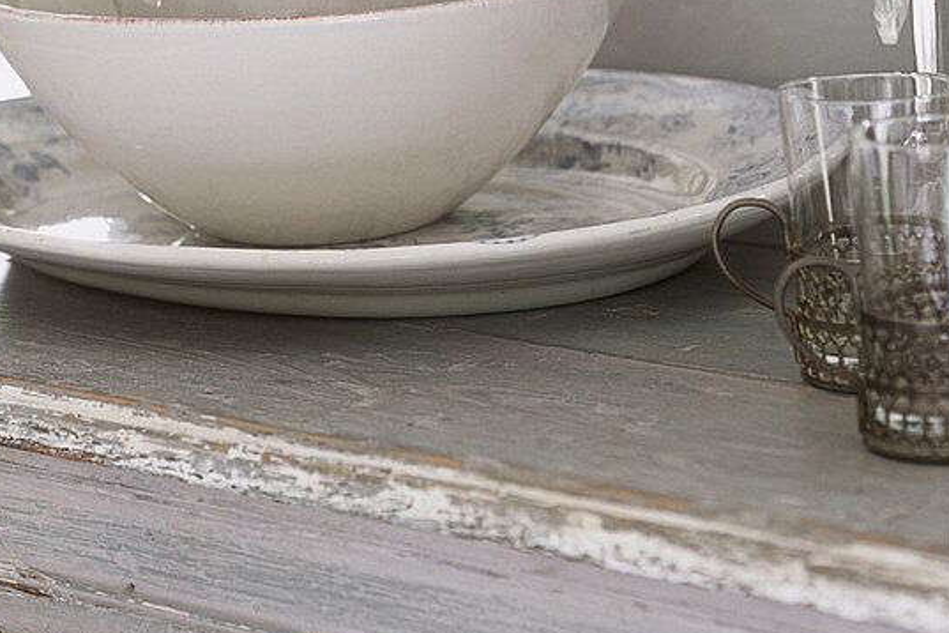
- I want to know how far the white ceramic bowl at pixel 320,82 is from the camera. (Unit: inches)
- It's 44.6 inches away.
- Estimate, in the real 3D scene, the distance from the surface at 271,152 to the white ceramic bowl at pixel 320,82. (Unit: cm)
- Around 3.6 centimetres, point to point.
